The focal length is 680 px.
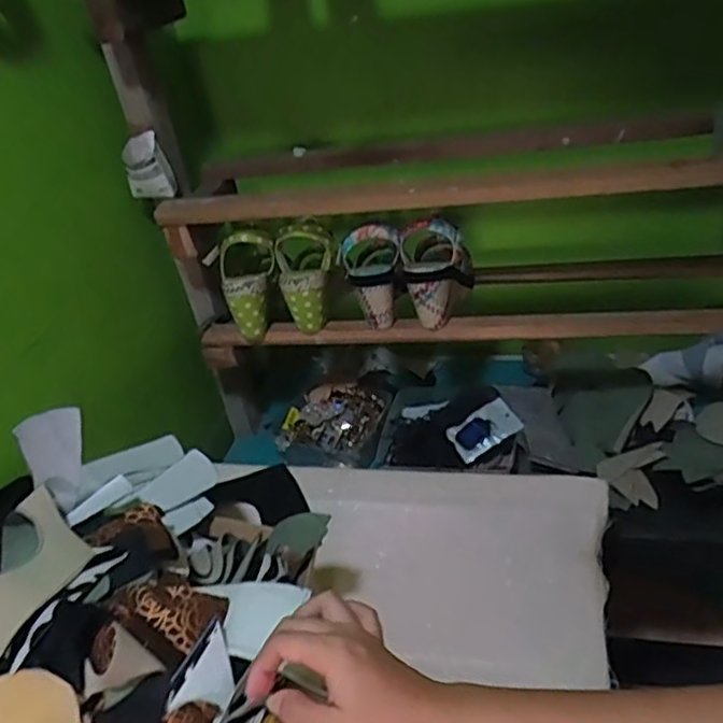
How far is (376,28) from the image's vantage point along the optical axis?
107.0cm

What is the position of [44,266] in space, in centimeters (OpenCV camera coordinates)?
(-37.9, -11.4, 81.6)

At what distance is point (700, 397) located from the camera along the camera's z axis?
1.072 meters

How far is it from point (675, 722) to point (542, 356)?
2.850 ft

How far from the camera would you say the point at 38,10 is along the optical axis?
2.591 ft

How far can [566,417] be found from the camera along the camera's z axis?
1.047 m

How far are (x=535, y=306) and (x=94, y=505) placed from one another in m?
0.734

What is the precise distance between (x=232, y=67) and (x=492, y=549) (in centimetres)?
87.9

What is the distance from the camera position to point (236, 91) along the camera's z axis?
1.168m

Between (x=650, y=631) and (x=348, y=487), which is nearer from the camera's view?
(x=348, y=487)

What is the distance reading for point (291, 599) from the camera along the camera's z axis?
528 mm

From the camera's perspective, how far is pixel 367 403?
1102 millimetres

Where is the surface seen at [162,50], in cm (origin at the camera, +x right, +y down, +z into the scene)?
(-31.6, -49.6, 108.6)

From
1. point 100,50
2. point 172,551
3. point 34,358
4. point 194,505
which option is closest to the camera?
point 172,551

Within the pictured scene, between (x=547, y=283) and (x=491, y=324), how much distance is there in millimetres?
196

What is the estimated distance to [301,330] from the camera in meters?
0.959

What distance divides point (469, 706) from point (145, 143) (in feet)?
2.597

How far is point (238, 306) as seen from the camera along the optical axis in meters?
0.936

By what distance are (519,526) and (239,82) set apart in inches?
33.78

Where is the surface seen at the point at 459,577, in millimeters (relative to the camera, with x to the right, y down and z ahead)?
(102, 223, 704)

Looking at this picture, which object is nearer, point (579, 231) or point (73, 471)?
point (73, 471)

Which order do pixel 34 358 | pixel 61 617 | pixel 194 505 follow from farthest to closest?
pixel 34 358, pixel 194 505, pixel 61 617

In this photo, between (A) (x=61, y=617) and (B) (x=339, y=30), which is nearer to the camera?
(A) (x=61, y=617)
